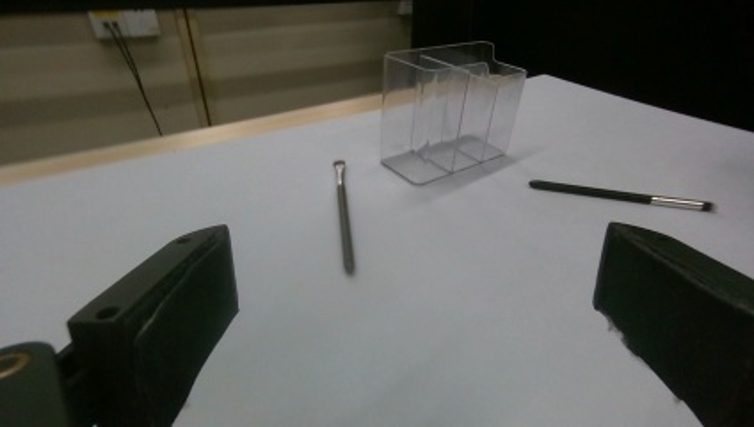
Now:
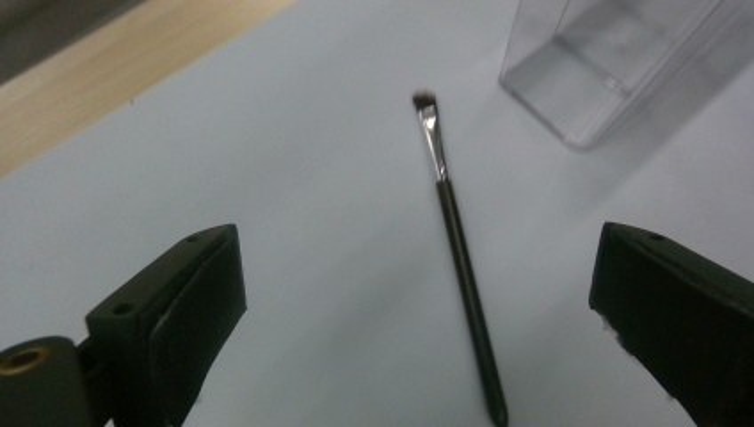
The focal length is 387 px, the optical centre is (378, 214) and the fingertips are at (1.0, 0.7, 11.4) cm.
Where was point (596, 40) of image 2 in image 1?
[434, 153]
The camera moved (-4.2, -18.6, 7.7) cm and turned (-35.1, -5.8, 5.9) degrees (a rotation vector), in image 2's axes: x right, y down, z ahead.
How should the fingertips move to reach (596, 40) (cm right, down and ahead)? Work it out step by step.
Same point in image 1: (434, 153)
Lens distortion: small
Without the rotation = (434, 153) rotated by (35.1, 5.8, -5.9) degrees = (481, -178)
Parallax in y = -178 - 40 = -218 px
Pixels from centre = -178 - 214 = -392 px
Depth = (focal length * move down - pixels from centre * move ahead) / parallax = (387 * (-18.6) - (-392) * 7.7) / (-218) = (-7198.2 - (-3018.4)) / (-218) = -4179.8 / (-218) = 19.2 cm
Right of the camera: about 11.0 cm
Down from the camera: about -8.7 cm
Offset = (right, down, depth) - fingertips = (11.0, -8.7, 19.2) - (1.0, 0.7, 11.4) = (10.0, -9.4, 7.8) cm
If I closed now, would that point be between the fingertips? no
